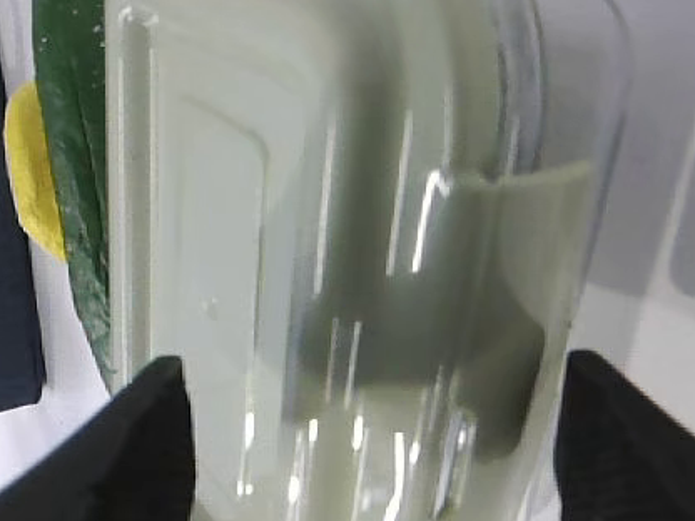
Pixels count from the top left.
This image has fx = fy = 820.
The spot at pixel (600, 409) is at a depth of 3.9 inches.
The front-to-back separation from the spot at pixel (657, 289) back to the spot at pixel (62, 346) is 11.1 inches.
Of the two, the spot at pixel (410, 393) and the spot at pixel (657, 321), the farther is the spot at pixel (657, 321).
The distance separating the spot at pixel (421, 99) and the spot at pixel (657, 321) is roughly 2.8 inches.
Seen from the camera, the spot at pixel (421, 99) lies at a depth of 3.6 inches.
